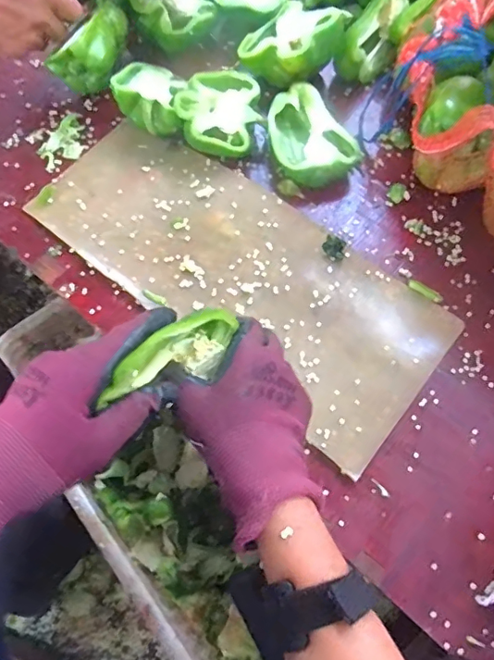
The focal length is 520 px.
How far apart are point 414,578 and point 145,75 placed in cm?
55.4

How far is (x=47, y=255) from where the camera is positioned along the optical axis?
529 mm

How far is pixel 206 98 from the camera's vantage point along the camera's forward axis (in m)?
0.539

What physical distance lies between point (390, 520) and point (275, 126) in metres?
0.404

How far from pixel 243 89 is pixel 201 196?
0.392 feet

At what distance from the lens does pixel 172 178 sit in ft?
1.840

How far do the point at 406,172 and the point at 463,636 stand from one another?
1.443 ft

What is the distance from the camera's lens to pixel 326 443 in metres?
0.442

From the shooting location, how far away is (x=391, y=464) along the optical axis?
441 mm

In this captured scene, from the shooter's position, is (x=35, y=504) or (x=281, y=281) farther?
(x=281, y=281)

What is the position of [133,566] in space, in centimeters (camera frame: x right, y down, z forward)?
(-10.7, 22.3, 48.6)

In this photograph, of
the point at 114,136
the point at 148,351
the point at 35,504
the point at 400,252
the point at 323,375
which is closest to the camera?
the point at 35,504

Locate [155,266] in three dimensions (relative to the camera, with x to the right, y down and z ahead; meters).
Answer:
(-0.091, -0.064, 0.521)

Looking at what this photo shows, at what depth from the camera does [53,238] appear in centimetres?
53.8

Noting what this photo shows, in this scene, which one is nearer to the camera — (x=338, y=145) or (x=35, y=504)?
(x=35, y=504)

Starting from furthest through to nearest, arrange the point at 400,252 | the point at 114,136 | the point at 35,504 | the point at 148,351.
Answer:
1. the point at 114,136
2. the point at 400,252
3. the point at 148,351
4. the point at 35,504

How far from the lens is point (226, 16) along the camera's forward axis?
24.50 inches

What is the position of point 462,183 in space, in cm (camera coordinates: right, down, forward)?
(21.4, -14.5, 52.5)

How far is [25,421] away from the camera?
293 millimetres

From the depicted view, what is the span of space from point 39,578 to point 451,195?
62.8cm

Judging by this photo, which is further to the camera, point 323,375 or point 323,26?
point 323,26

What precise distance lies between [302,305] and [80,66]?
35.4 cm

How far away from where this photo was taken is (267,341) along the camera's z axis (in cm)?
38.7
